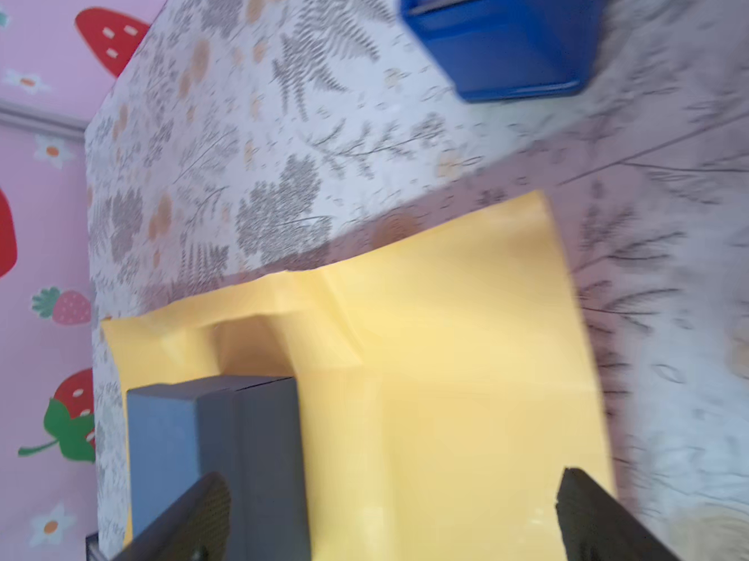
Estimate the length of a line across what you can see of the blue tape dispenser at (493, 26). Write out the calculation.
Real size ~ 7.3 cm
Edges: (408, 26), (599, 26)
Size in pixels = 599 - 408 = 191 px
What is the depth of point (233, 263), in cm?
34.8
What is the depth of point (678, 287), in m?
0.139
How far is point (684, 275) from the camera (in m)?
0.137
